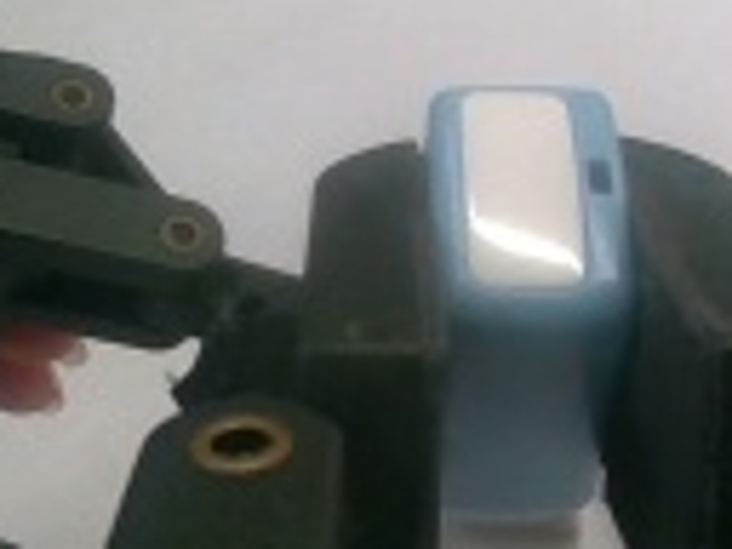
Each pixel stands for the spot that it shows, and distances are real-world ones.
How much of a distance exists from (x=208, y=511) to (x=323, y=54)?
329 millimetres

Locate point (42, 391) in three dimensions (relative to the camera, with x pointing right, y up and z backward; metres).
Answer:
(-0.041, -0.015, -0.163)

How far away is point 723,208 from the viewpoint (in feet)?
0.30

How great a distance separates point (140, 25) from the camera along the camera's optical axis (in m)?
0.42

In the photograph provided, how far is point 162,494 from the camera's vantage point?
66 mm

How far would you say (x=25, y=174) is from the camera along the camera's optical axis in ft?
0.44

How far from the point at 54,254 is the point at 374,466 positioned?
0.07 m

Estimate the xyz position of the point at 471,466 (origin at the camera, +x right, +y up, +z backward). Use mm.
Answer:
(8, -14, -95)

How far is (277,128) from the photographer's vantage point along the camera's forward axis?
0.36 metres

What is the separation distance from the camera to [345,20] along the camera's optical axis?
0.40 meters

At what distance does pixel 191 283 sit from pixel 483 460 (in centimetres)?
5.0

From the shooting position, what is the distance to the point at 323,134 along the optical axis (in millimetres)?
350

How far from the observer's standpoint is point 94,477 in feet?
0.87

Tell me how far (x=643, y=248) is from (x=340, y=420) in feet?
0.09

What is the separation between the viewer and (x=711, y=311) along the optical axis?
0.08 m

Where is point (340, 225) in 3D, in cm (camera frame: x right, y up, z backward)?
(-0.2, 0.4, -8.9)
